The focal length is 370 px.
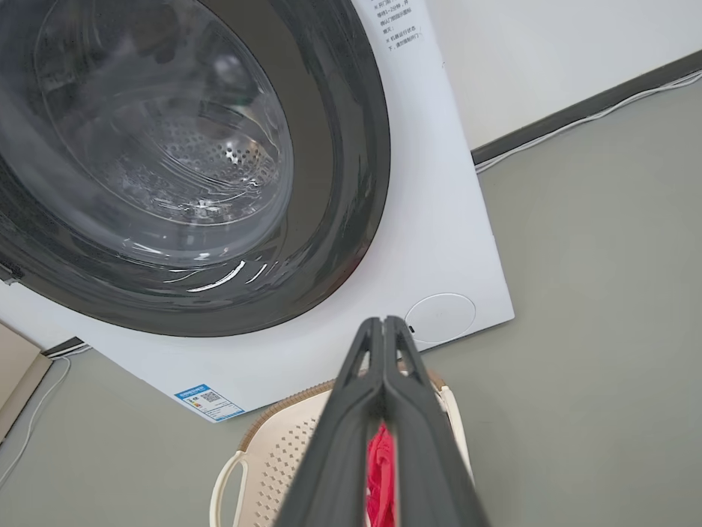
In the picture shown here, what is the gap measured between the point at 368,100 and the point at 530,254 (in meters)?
0.476

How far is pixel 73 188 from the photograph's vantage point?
0.458 m

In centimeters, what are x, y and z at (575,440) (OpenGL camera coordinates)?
(28.0, -22.1, -44.0)

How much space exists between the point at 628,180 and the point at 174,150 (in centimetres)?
76.5

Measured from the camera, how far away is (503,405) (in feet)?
1.685

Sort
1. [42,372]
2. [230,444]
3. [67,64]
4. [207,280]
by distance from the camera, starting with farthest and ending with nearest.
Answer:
[42,372] → [230,444] → [207,280] → [67,64]

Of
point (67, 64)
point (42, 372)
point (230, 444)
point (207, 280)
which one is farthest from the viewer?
point (42, 372)

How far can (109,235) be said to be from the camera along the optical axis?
1.586 feet

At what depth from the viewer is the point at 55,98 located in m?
0.404

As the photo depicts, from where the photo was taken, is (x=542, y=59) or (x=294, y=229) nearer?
(x=294, y=229)

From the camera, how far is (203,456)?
28.95 inches

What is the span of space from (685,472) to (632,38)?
0.820m

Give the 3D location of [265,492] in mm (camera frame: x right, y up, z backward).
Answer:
(-114, -308, -501)

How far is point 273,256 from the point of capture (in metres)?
0.466

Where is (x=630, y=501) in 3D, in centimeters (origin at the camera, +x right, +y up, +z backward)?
(30.6, -26.2, -37.6)

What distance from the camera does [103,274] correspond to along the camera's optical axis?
48.7 centimetres

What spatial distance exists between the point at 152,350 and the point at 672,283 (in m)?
0.788

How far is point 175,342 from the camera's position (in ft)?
1.923

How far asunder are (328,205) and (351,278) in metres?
0.134

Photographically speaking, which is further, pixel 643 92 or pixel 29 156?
pixel 643 92

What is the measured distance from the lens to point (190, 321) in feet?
1.713

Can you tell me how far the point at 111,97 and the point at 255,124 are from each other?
15.4 cm

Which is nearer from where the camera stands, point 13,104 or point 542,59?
point 13,104
